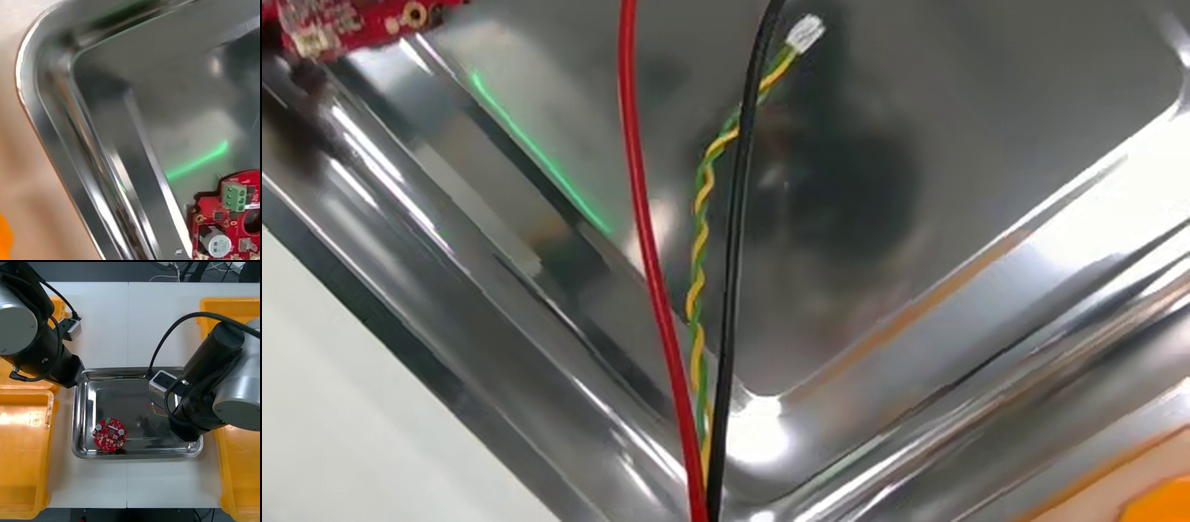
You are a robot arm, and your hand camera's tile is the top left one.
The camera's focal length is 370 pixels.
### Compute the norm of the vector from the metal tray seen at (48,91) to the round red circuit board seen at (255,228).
The distance is about 6.9 inches.

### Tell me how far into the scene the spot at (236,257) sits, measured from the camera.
Roughly 10.3 inches from the viewpoint.

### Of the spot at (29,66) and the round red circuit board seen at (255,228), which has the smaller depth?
The spot at (29,66) is nearer the lens.

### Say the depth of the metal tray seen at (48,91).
Around 7.8 inches.

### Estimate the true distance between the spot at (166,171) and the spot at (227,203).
About 1.8 inches.

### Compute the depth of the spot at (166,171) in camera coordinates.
About 9.7 inches from the camera.

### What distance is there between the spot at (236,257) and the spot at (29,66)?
Around 7.5 inches, point to point.

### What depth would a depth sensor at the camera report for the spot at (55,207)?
Its depth is about 9.5 inches.

